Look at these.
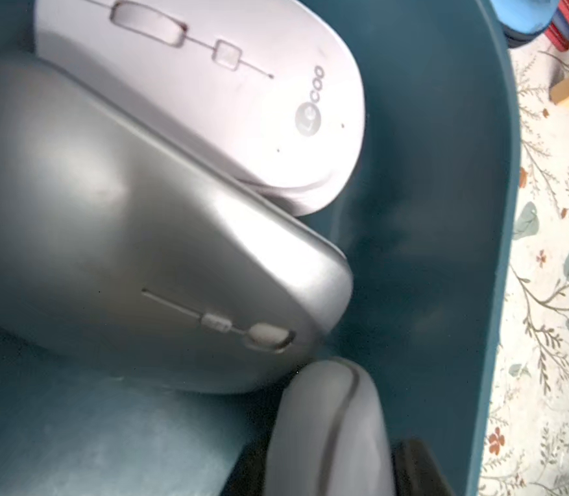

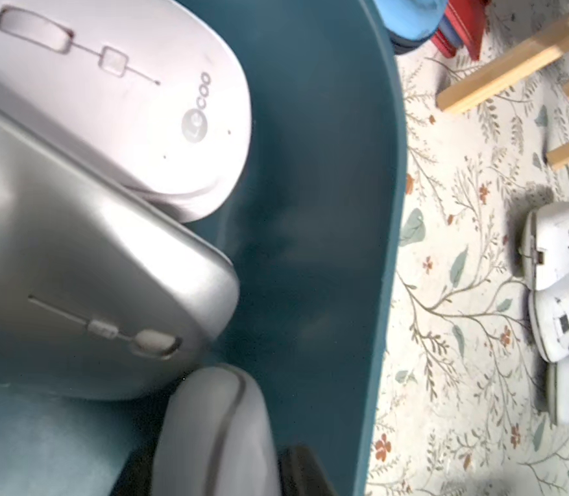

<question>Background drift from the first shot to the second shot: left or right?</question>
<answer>Left</answer>
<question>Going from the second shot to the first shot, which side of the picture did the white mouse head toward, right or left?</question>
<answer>Right</answer>
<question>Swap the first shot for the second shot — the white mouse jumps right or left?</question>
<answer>Left</answer>
